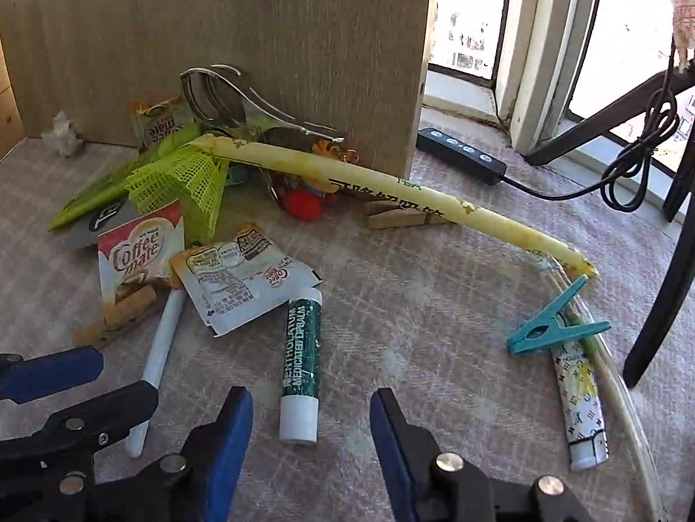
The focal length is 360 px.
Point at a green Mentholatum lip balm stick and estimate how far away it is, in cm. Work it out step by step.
Position in the image: (302, 364)
Opposite edges: (283, 366), (319, 367)
Span in the image = √((319 - 283)² + (367 - 366)²) = 36 px
Physical span ≈ 1.5 cm
Distance from the camera = focal length · physical span / span in the image = 360 · 1.5 / 36 = 15.0 cm
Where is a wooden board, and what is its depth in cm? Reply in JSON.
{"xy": [217, 23], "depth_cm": 15.2}
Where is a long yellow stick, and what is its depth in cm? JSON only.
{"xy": [400, 197], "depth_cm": 16.1}
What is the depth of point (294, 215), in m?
0.196
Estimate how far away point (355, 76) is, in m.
0.148
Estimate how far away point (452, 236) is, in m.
0.184
